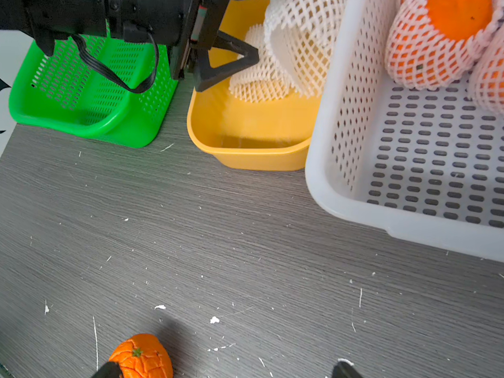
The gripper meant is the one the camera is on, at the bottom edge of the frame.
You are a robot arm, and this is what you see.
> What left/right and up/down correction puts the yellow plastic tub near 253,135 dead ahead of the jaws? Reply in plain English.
You point straight at the yellow plastic tub after moving 2.7cm to the right and 2.7cm up.
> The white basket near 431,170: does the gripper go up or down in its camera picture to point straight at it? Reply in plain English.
In the wrist camera frame, the gripper points at the white basket near 431,170 by going up.
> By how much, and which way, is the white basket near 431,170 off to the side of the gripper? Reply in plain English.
To be in line with the white basket near 431,170, the fingertips should slide 19.1cm to the right.
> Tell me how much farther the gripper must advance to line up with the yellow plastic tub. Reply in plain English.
The forward distance from the fingertips along the tool axis to the yellow plastic tub is 29.1cm.
